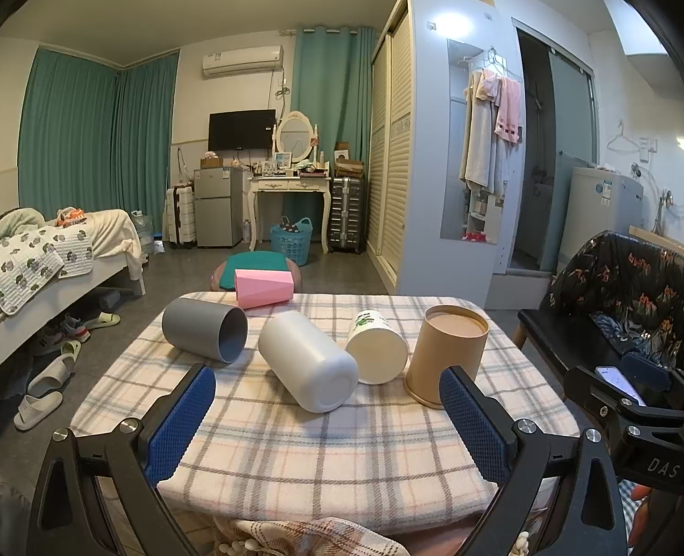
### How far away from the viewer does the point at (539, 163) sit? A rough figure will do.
Approximately 214 cm

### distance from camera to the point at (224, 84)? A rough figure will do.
Approximately 232 cm

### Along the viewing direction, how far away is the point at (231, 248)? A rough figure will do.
Approximately 264 cm

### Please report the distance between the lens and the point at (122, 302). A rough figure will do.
Approximately 142 cm

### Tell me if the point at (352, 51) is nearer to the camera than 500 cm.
Yes

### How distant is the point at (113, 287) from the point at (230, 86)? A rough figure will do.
Approximately 237 cm

